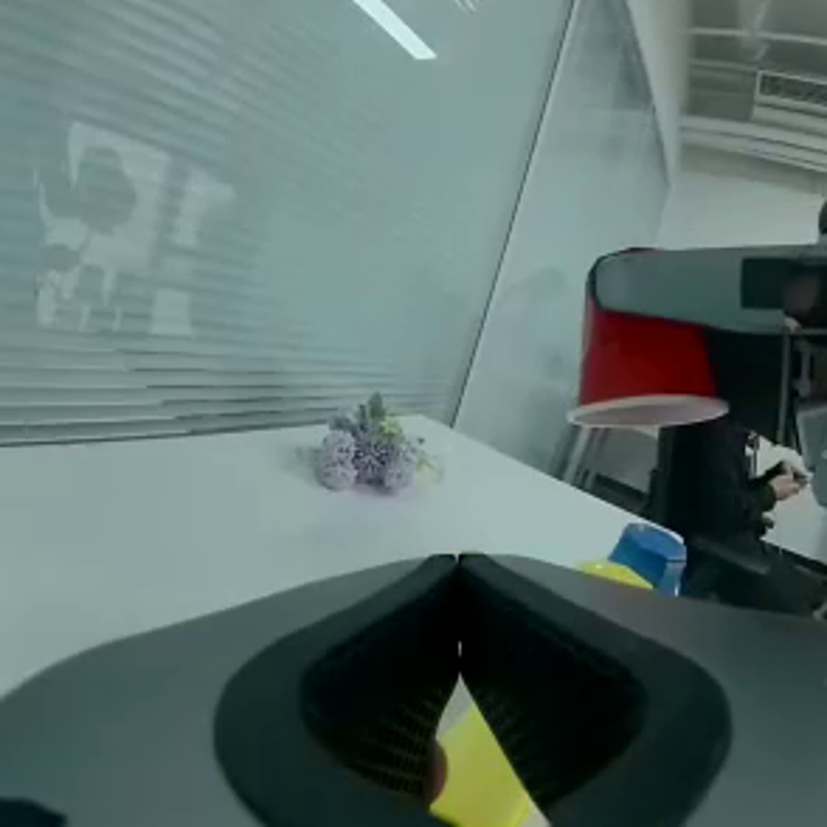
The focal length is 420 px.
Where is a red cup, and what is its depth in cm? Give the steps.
Position in the image: (659, 344)
Edges: (582, 360), (716, 377)
Size in pixels = √((716 - 582)² + (377 - 360)²) = 135 px
Physical size ≈ 5.6 cm
Depth = focal length × physical size / size in pixels = 420 × 5.6 / 135 = 17.4 cm
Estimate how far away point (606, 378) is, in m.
0.169
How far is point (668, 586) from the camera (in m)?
0.237
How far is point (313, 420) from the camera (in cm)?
73.0
